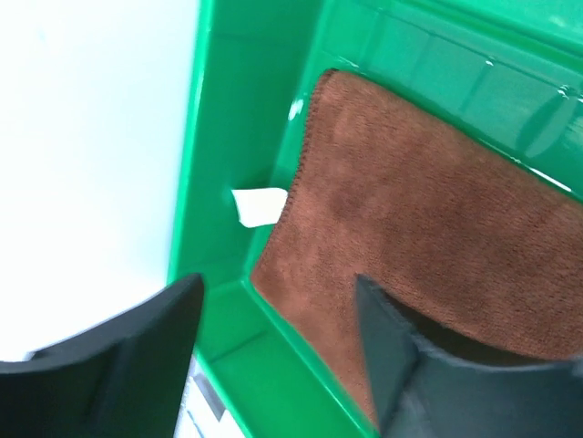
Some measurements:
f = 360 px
What is the distance that the fingertips are from the green tray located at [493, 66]? -> Straight-line range from the fingertips to the green tray: 4.5 inches.
What's the straight-line gap from fingertip to the rust-brown towel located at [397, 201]? -> The gap from the gripper tips to the rust-brown towel is around 2.4 inches.
